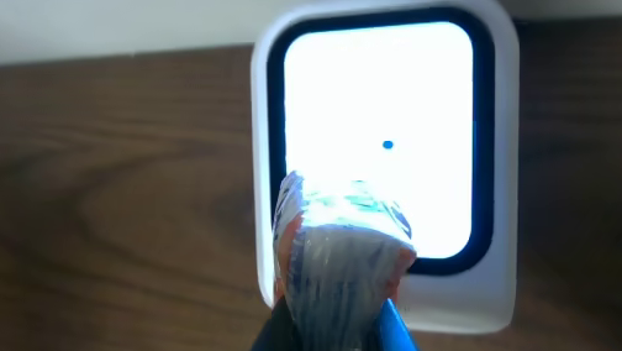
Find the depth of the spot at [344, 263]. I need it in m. 0.072 metres
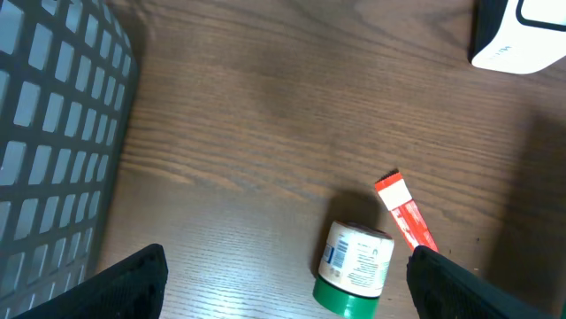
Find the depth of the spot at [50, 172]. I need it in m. 0.202 metres
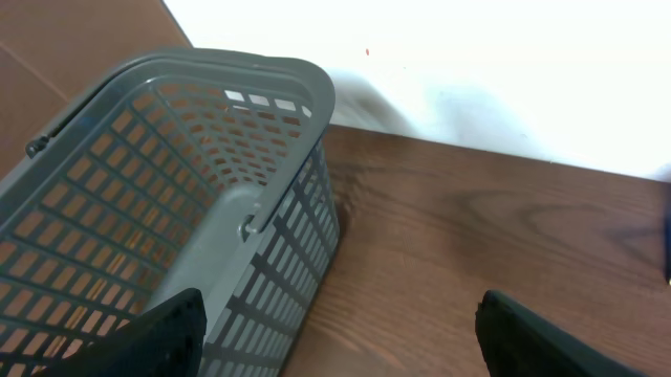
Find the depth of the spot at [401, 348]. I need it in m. 0.427 metres
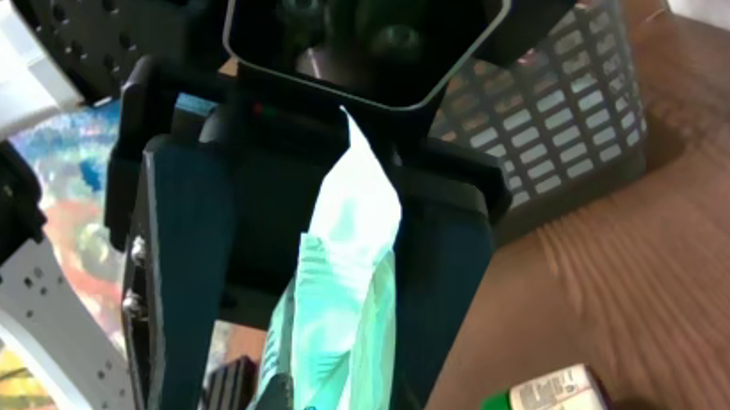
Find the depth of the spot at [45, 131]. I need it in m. 0.976 metres
